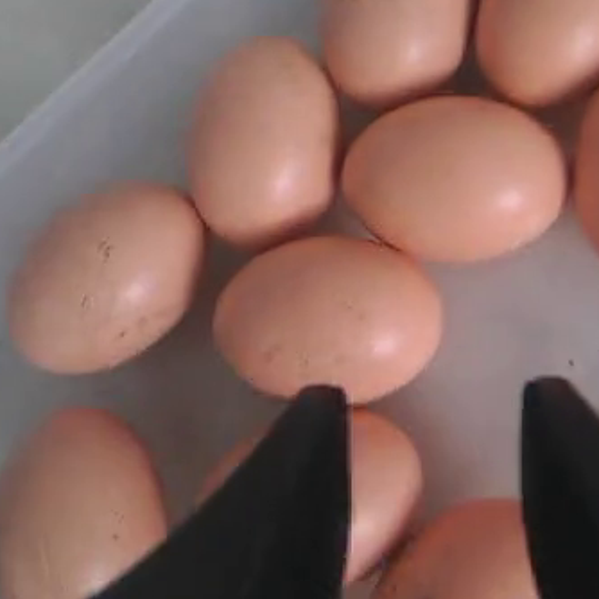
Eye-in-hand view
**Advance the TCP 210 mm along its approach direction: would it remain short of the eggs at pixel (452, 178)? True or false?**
False

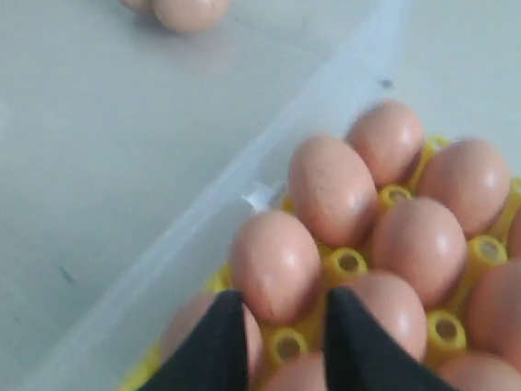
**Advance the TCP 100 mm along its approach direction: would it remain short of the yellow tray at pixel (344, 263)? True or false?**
False

